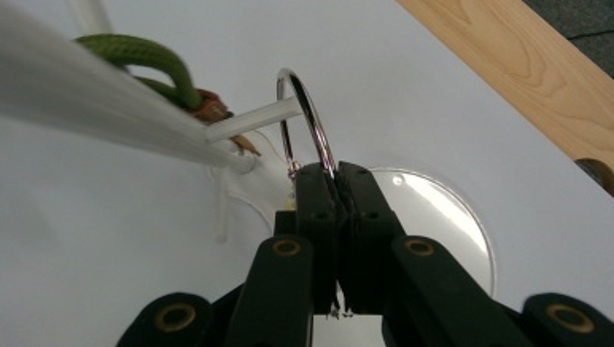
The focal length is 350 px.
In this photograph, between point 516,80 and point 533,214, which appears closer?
point 533,214

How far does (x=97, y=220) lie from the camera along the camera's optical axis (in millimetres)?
291

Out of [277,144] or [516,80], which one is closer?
[277,144]

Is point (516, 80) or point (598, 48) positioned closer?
point (516, 80)

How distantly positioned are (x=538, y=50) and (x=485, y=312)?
332 mm

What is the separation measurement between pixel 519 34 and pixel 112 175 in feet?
1.24

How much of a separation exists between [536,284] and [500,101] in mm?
151

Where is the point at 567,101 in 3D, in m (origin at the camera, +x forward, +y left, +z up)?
(0.300, -0.225, 0.063)

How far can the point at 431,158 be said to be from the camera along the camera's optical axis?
0.29 meters

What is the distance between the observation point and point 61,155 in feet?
0.96

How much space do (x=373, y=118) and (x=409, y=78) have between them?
4.5 cm

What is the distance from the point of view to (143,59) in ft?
0.32

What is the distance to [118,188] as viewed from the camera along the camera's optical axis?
29.2 centimetres

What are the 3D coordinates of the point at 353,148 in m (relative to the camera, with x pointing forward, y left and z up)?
(0.288, -0.039, 0.021)

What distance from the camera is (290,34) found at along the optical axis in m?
0.29

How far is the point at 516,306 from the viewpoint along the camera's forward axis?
28.0 centimetres

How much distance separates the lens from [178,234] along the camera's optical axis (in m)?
0.29

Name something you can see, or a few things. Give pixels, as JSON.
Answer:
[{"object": "key ring", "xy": [307, 116]}]
